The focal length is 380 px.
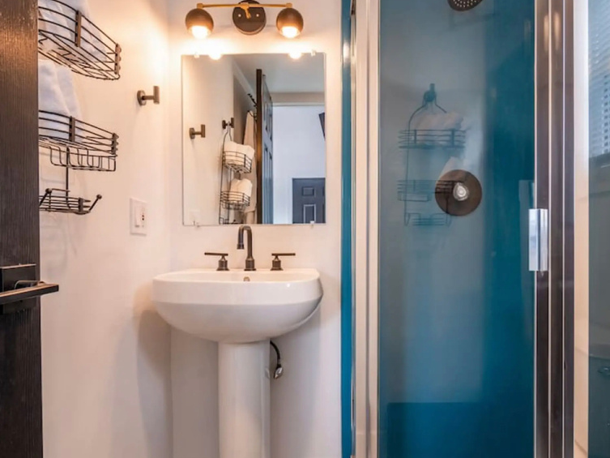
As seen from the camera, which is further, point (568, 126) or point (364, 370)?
point (364, 370)

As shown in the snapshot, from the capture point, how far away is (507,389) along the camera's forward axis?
4.18ft

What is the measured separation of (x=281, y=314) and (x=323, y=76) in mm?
994

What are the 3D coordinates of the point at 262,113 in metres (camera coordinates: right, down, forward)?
(-0.17, -0.48, 1.60)

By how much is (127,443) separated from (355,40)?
5.11 ft

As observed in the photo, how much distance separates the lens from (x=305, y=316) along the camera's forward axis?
49.1 inches

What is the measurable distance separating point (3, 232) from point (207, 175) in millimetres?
1071

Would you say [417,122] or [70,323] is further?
[417,122]

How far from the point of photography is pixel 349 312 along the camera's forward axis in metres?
1.52

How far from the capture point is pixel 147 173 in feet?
4.73

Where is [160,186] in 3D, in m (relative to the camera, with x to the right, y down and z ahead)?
(-0.56, -0.17, 1.56)

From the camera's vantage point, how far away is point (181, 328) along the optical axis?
4.03 ft

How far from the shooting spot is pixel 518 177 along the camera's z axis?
4.07 feet

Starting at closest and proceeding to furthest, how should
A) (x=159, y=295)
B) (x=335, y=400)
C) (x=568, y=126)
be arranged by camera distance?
(x=568, y=126) → (x=159, y=295) → (x=335, y=400)

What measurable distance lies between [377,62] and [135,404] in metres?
1.38

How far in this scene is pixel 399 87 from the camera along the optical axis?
1.31m

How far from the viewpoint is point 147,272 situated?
143 centimetres

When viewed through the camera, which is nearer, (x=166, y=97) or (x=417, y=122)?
(x=417, y=122)

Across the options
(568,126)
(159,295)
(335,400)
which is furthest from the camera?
(335,400)

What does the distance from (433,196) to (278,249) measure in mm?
651

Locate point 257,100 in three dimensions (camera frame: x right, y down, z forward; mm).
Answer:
(-191, -528, 1609)

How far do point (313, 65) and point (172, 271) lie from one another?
3.36ft

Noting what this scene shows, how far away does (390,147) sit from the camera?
130 cm
